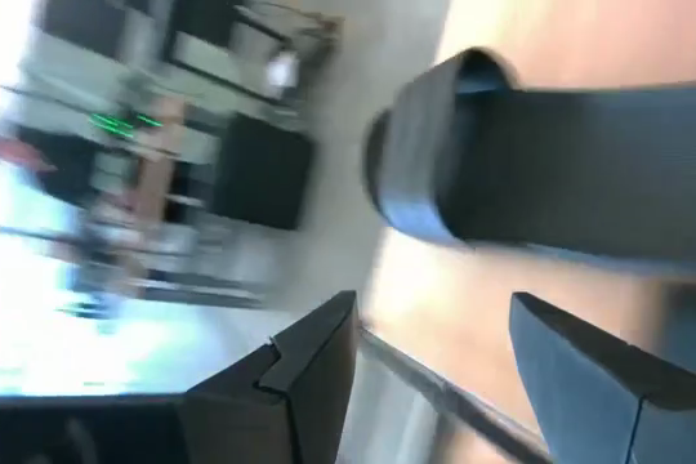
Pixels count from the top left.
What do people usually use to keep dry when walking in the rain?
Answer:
An umbrella or raincoat
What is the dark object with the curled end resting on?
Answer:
A light wood-coloured surface
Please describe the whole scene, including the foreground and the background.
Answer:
Dark gripper fingers reach in from the bottom of a blurry, tilted view. Ahead of them is a dark grey object with a curled end on a light wood-coloured surface. Behind it is a pale floor with dark furniture or equipment and bright light at the left.
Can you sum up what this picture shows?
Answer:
A blurry view from a gripper shows its two dark fingers near a dark, curled-end object on a wood-coloured surface in a bright room.
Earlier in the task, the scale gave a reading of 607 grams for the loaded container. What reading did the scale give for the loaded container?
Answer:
The scale gave a reading of 607 grams.
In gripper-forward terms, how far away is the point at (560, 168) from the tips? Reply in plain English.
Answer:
Approx. 11.1 centimetres.
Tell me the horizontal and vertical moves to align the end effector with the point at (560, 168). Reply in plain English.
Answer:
Shift it 7.1 centimetres right and 1.6 centimetres up.
